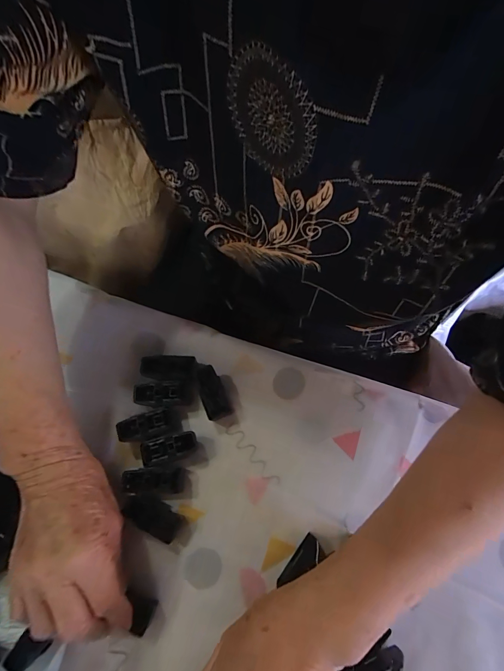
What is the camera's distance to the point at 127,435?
30.6 cm

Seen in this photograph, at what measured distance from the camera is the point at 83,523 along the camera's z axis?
24.0 cm

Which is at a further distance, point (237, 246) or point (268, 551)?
point (237, 246)

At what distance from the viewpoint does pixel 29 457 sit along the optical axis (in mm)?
256

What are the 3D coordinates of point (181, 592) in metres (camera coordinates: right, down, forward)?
(-0.060, 0.220, 0.267)

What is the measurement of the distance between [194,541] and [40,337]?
0.21 meters

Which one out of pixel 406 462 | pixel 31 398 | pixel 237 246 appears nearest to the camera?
pixel 31 398

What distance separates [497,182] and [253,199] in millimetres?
158

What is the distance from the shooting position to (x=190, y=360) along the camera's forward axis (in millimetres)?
333

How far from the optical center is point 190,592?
0.27 meters

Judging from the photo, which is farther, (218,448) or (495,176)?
(218,448)

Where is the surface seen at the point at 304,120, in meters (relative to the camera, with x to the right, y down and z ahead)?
(0.030, -0.112, 0.198)

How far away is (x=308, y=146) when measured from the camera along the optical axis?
20.7 cm

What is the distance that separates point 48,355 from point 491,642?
0.42m

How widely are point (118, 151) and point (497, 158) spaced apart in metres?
0.39

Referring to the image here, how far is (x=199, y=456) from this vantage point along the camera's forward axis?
1.023 feet

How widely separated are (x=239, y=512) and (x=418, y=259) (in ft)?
0.83

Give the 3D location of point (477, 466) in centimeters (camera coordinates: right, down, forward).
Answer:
(14.6, 8.5, 19.7)

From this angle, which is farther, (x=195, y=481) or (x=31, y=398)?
(x=195, y=481)

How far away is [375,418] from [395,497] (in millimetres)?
95

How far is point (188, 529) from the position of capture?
0.938 ft

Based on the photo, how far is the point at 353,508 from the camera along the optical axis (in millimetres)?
277

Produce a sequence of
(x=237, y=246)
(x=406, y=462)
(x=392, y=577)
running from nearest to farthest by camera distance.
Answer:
(x=392, y=577) → (x=406, y=462) → (x=237, y=246)
